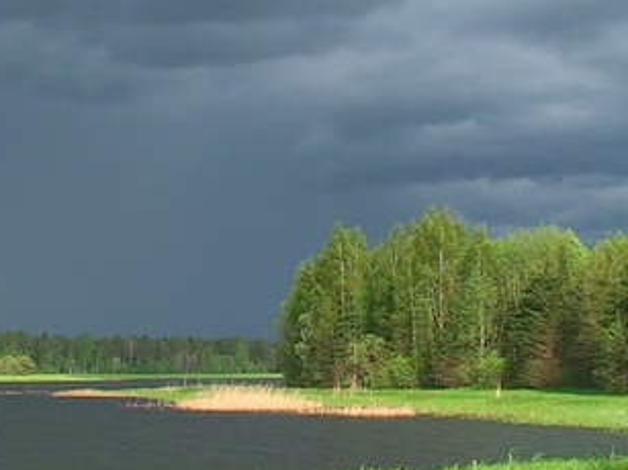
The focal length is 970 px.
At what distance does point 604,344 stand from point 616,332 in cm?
142

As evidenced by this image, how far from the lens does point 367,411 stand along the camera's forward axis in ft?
235

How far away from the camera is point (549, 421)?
202 ft

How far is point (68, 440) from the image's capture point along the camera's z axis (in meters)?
49.2

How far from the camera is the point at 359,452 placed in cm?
4041

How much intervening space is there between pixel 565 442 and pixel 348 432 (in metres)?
12.4

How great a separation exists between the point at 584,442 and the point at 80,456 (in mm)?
22736

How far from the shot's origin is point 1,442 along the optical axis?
158 feet

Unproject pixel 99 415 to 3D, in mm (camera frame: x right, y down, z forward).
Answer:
(-16016, 13497, 70860)

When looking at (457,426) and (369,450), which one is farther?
(457,426)

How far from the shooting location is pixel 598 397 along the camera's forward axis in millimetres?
72890

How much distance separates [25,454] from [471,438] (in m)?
21.9

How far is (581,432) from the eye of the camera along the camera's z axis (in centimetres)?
5339

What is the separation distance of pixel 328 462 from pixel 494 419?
30738 mm

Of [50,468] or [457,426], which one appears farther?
[457,426]

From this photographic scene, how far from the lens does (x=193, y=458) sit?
38.6 meters

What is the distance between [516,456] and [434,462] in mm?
3652

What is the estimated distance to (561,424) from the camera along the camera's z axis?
60055 millimetres

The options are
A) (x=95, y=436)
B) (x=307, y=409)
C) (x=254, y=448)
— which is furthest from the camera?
(x=307, y=409)

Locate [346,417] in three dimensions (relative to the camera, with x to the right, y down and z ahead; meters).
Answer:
(2.20, 12.65, 67.09)

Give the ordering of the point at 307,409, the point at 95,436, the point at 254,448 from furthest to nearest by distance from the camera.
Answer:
the point at 307,409, the point at 95,436, the point at 254,448

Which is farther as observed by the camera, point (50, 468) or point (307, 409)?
point (307, 409)

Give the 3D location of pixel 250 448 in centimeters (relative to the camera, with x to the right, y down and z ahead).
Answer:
(-288, 962, 4335)
